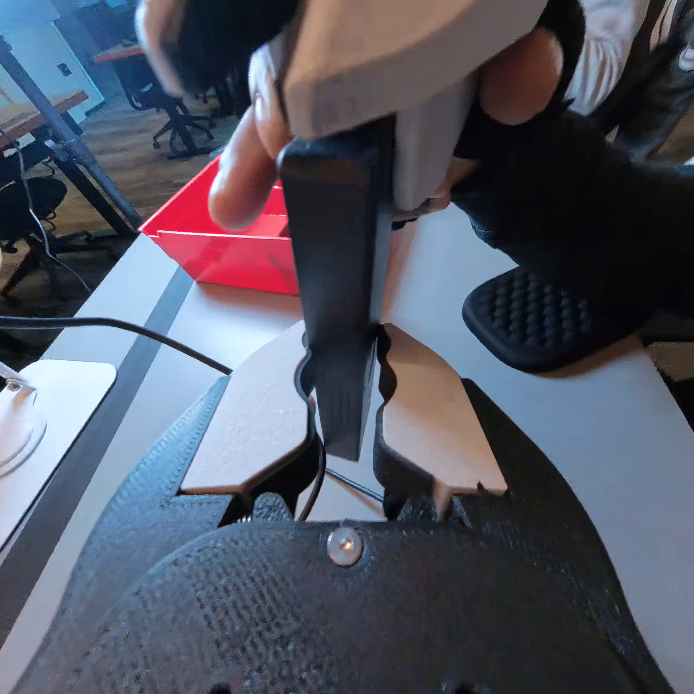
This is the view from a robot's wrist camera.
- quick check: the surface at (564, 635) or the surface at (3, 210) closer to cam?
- The surface at (564, 635)
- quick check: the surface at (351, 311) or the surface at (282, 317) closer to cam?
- The surface at (351, 311)
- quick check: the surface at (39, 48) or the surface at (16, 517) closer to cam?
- The surface at (16, 517)
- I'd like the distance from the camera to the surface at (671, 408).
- 255 millimeters
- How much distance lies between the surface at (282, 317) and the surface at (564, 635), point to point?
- 383 millimeters
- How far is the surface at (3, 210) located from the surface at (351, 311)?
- 2415 millimeters
